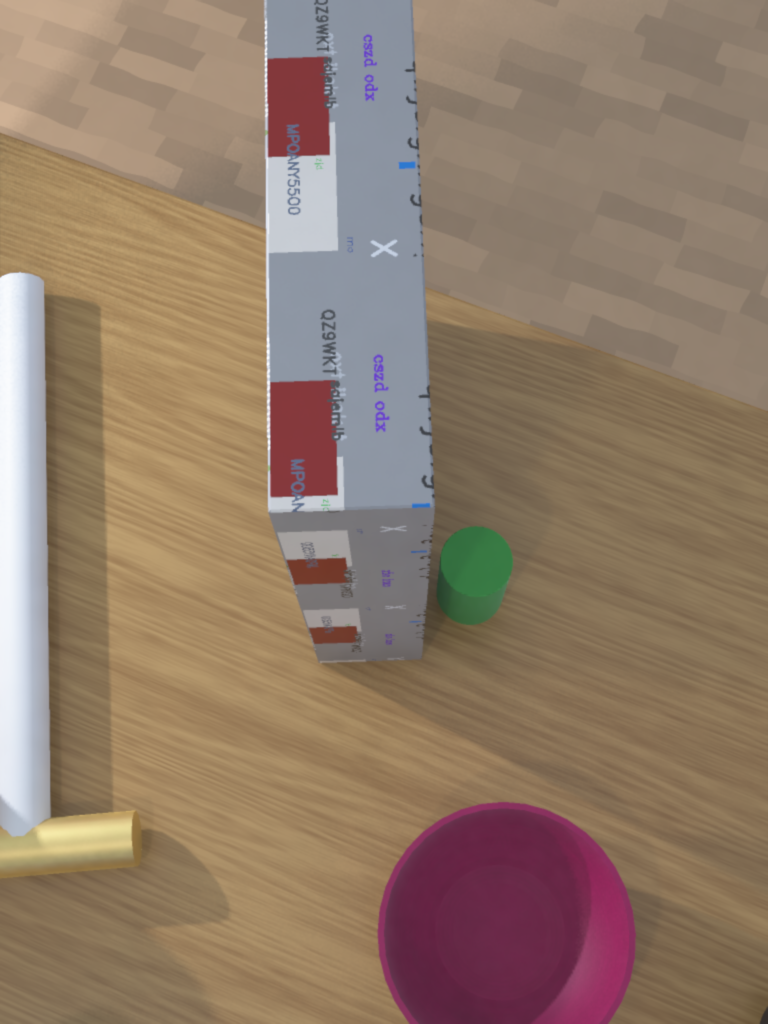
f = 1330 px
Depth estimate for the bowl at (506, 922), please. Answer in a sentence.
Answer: That's 0.652 m.
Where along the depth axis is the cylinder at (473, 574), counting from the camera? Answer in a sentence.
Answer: That's 0.637 m.
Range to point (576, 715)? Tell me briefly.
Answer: 0.684 m or so.
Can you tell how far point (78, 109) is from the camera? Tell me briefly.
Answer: Roughly 1.543 m from the viewpoint.
